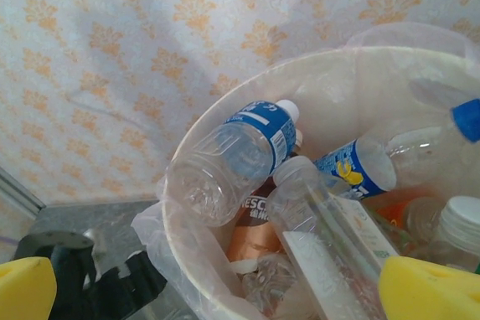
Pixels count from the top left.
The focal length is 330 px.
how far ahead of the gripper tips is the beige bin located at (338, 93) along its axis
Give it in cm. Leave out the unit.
25.6
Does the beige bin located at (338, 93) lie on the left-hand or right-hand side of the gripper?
right
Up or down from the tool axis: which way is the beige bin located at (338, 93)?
down
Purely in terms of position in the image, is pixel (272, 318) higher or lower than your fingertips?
lower
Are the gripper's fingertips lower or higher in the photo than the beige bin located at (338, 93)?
lower
